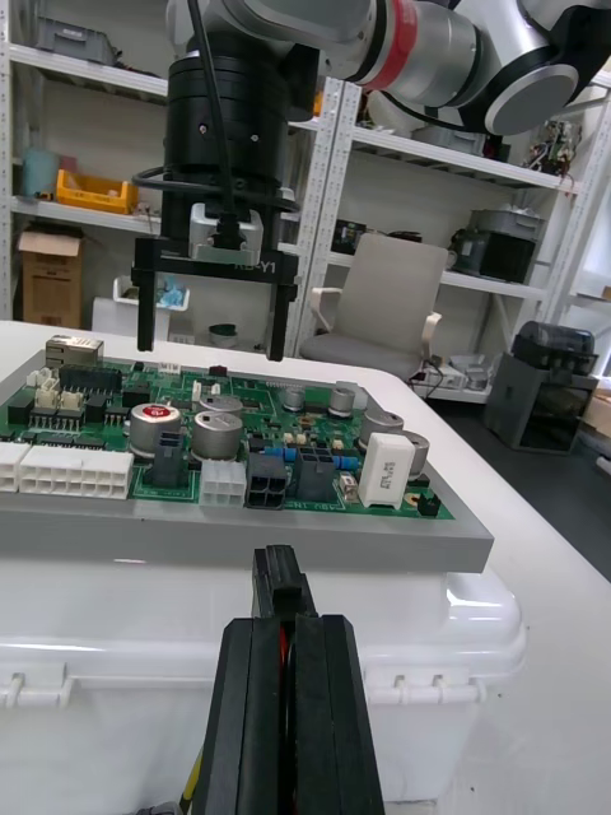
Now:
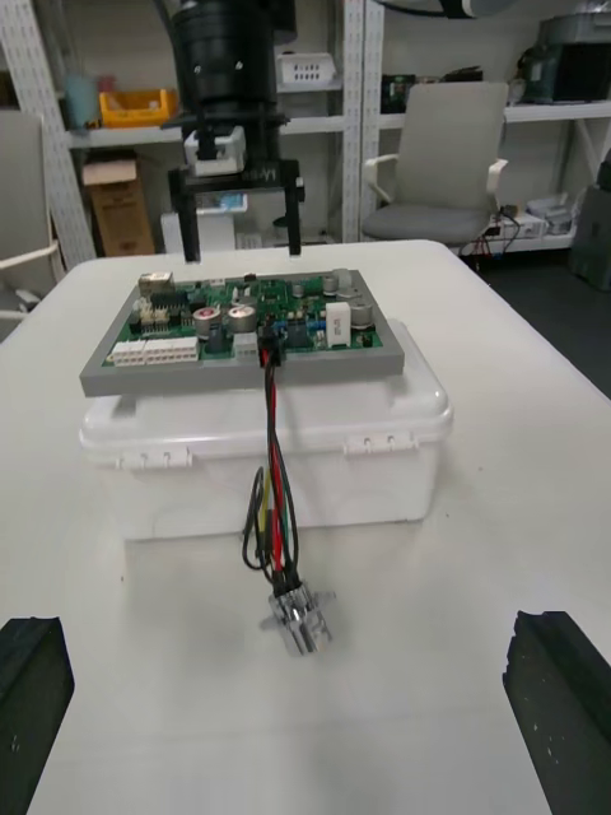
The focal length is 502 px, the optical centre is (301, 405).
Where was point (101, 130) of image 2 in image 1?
[51, 203]
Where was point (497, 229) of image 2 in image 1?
[422, 375]
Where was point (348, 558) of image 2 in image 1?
out of view
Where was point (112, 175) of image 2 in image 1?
[52, 247]
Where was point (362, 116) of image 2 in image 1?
[313, 249]
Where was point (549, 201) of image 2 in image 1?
[468, 359]
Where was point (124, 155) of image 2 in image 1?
[69, 232]
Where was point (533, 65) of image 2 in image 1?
[465, 242]
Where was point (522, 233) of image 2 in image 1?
[444, 383]
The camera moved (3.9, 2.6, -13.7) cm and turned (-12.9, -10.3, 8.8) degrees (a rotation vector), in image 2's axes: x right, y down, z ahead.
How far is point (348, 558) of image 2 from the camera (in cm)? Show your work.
Same point in image 1: out of view, so can't triangulate
Depth ~ 35.4 cm
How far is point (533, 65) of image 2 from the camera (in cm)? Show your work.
Same point in image 1: (465, 242)
Lens distortion: too large to triangulate
Depth ~ 271.2 cm
